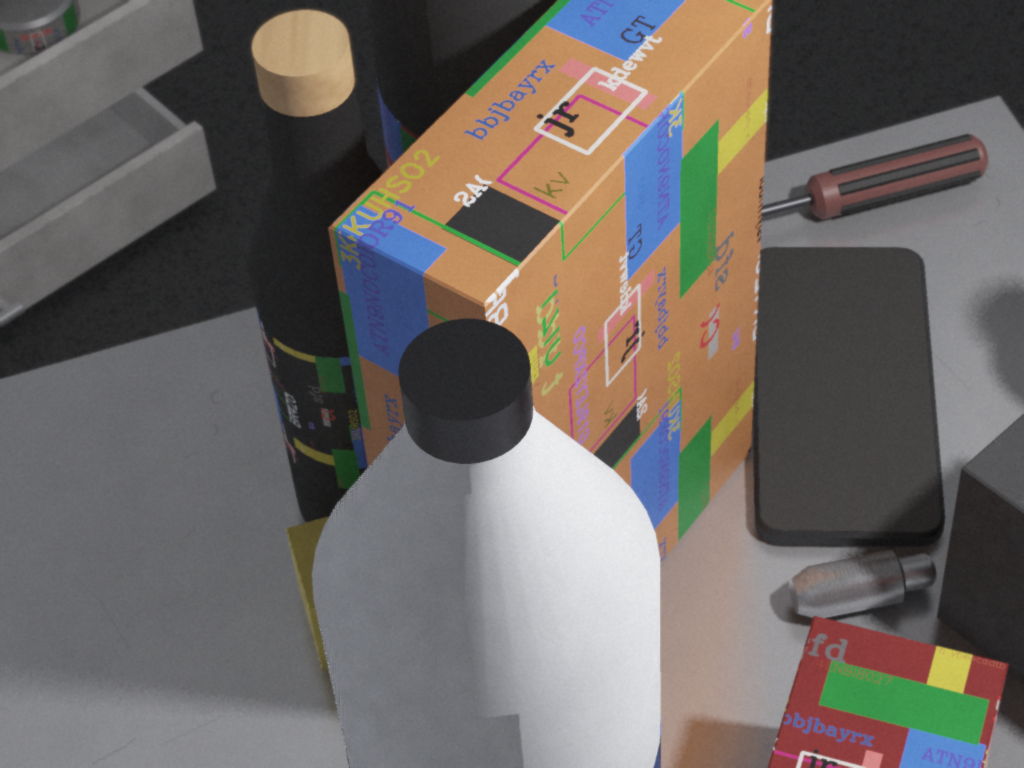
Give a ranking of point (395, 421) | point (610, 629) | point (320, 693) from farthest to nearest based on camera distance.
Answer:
point (320, 693) → point (395, 421) → point (610, 629)

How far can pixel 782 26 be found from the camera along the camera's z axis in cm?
222.9

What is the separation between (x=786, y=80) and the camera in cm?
218.1

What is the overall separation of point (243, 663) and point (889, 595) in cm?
23.6

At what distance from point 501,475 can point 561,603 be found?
39 mm

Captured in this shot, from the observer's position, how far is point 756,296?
0.818 m

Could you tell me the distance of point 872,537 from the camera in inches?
33.60

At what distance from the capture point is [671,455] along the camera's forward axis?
816 mm

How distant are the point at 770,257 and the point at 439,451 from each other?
0.443 metres

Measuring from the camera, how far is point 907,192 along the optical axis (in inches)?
37.71

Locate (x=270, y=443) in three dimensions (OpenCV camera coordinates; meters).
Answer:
(-0.095, 0.023, 0.905)

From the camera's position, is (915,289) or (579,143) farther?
(915,289)

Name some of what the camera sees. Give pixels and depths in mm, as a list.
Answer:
- bottle (489, 581): 539 mm
- screwdriver (889, 178): 953 mm

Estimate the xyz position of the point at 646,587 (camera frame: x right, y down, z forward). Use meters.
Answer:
(0.033, 0.050, 0.569)

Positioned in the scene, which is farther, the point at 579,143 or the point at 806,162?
the point at 806,162

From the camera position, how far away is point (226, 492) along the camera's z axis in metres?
0.891

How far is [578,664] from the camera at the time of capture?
21.81 inches

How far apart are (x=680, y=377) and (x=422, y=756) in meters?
0.248
